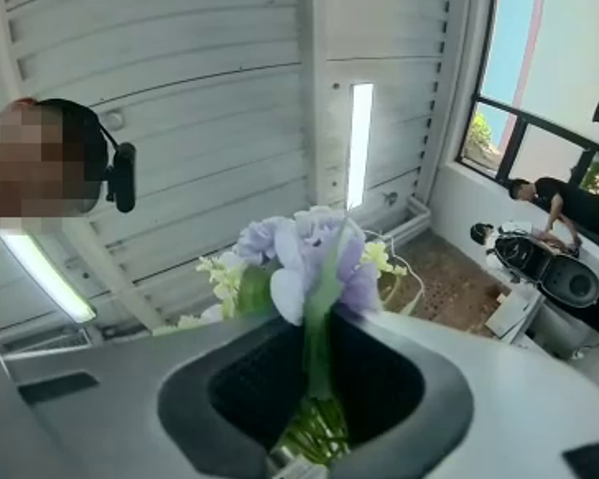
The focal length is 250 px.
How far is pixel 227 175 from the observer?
1925 mm

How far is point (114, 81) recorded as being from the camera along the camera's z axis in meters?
1.13

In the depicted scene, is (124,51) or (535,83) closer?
(124,51)

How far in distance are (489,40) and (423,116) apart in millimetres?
1212

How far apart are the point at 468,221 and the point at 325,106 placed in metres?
2.55

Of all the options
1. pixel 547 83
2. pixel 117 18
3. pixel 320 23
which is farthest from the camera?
pixel 547 83

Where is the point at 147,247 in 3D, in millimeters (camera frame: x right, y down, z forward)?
(-1291, 108, 1999)

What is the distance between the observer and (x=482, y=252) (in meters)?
2.86

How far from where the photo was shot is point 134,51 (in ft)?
3.50

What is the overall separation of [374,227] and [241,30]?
2.94 meters

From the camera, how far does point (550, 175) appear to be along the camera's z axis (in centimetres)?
187.4

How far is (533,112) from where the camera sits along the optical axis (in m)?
1.73

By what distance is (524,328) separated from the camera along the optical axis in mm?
1816

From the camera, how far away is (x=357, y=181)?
213.2 cm

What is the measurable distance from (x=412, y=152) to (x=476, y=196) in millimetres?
1019

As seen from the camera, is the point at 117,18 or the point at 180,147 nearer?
the point at 117,18

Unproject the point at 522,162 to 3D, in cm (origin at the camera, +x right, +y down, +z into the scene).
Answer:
(257.0, -77.9, 211.3)

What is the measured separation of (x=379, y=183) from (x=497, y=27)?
235.1 centimetres

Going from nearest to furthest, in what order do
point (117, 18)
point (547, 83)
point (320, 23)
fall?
point (117, 18) → point (320, 23) → point (547, 83)

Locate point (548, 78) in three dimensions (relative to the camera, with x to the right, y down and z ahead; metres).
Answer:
(2.488, -1.481, 1.405)

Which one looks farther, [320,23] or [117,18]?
[320,23]

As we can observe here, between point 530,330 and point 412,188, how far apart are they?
2.41m

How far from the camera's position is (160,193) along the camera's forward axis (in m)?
1.75
